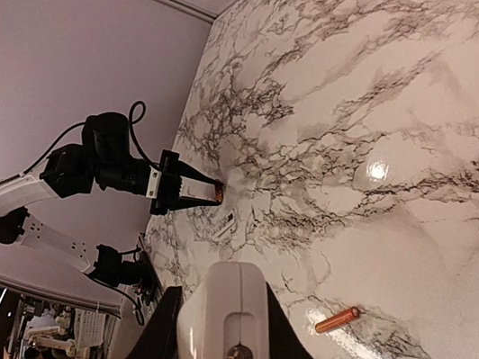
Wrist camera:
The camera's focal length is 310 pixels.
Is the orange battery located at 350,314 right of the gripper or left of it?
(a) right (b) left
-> (a)
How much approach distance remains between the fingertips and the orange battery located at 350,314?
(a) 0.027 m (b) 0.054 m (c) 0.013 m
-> (b)
